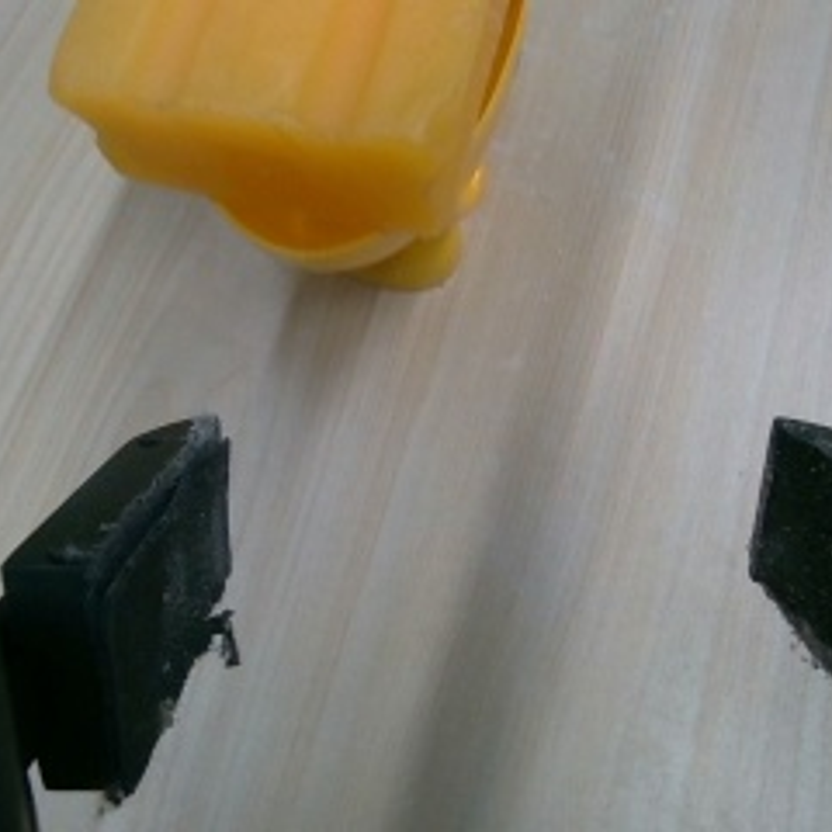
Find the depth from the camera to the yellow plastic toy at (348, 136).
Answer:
120mm
